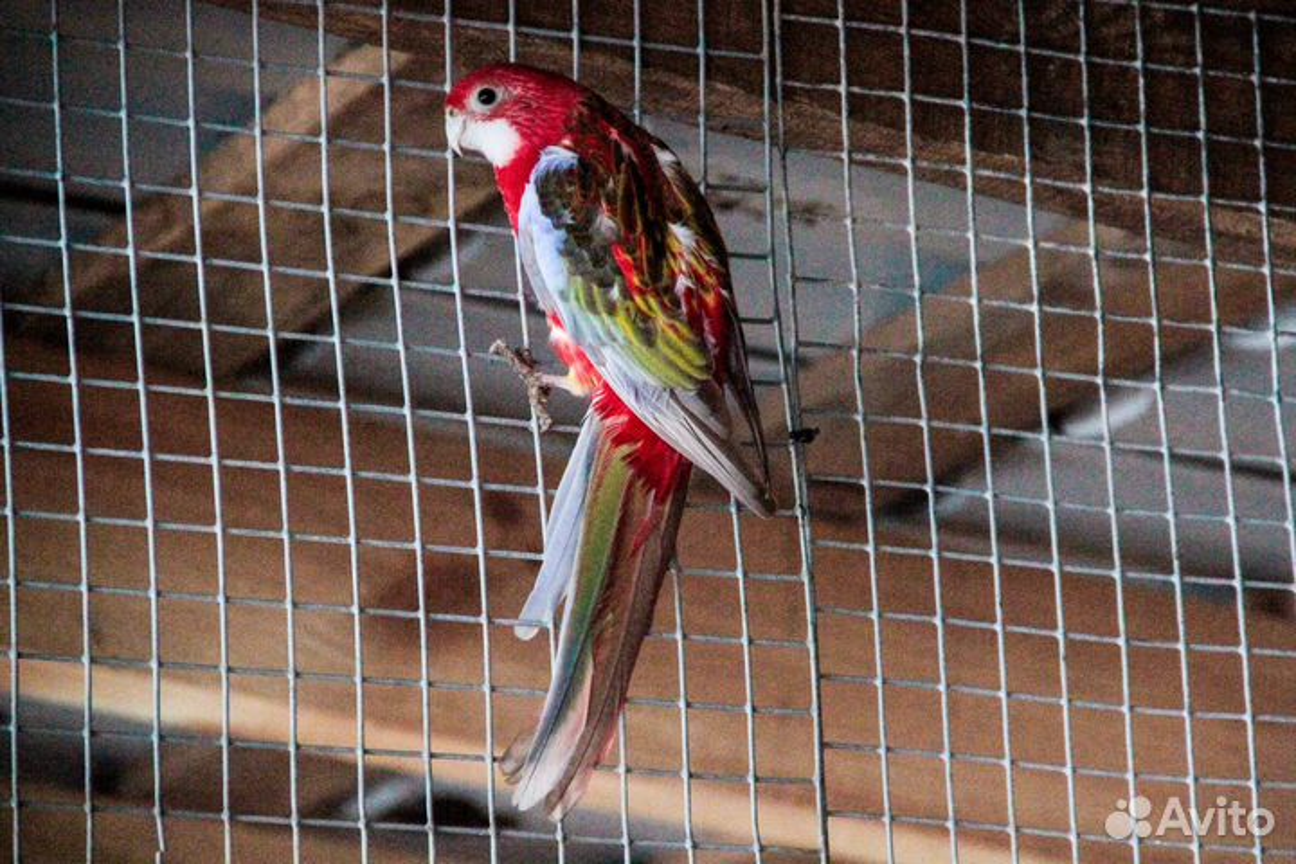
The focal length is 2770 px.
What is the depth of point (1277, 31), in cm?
122.6
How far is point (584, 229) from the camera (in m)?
1.051
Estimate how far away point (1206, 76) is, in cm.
120.8
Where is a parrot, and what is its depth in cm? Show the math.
Position in the image: (629, 371)
Edge pixels: (575, 803), (591, 90)
Apparent size = sqrt((591 - 575)^2 + (803 - 90)^2) = 713 px
True size: about 27.0 cm
Distance = focal length * true size / apparent size = 2770 * 27.0 / 713 = 104.9 cm
